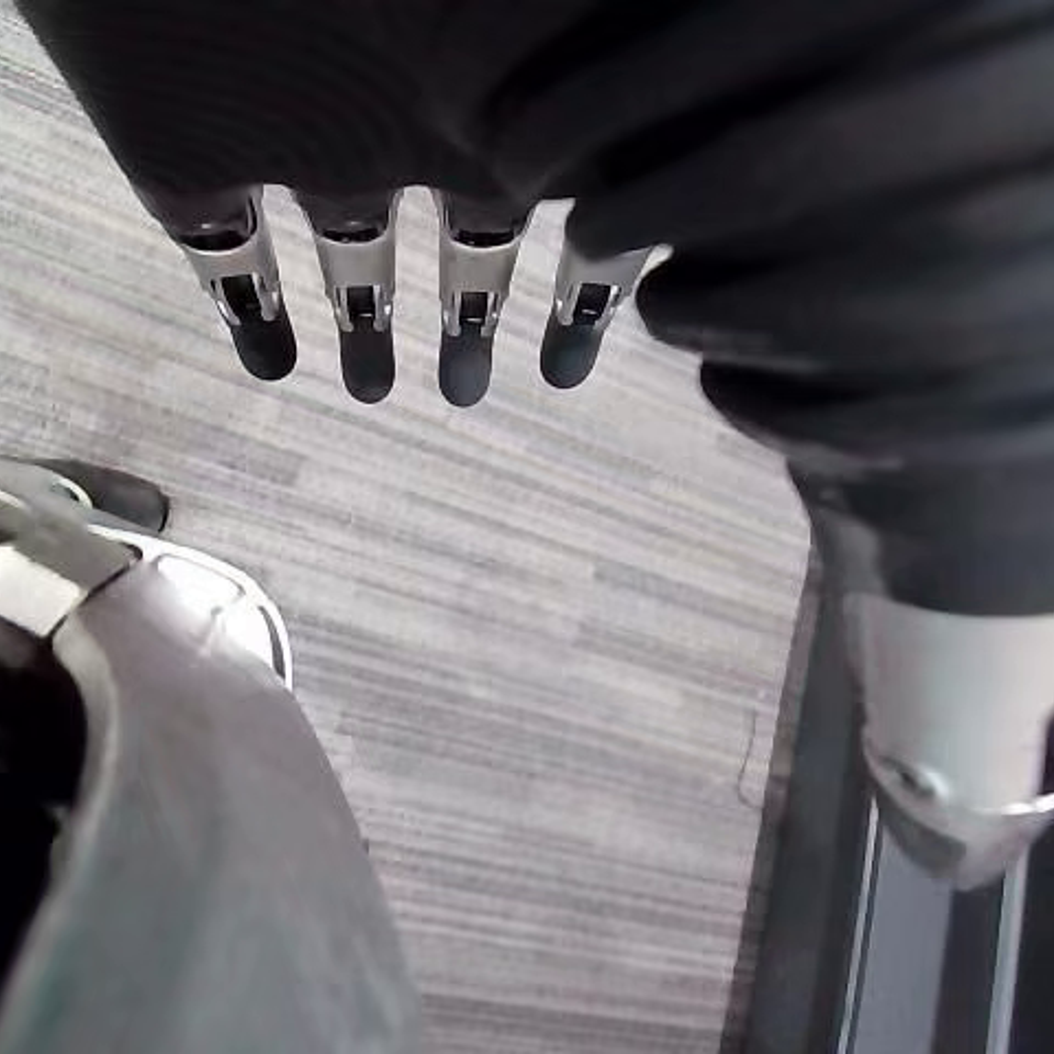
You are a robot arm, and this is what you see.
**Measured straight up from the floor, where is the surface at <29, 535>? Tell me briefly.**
It's 36.0 cm up.

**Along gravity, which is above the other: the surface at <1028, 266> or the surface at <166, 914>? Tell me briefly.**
It's the surface at <1028, 266>.

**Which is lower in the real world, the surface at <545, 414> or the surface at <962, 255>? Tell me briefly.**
It's the surface at <545, 414>.

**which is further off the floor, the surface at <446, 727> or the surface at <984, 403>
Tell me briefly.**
It's the surface at <984, 403>.

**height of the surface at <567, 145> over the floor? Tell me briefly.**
Its height is 53.7 cm.

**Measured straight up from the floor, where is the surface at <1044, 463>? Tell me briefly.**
Its height is 55.0 cm.

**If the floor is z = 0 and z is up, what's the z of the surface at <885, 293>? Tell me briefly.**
Its height is 55.1 cm.

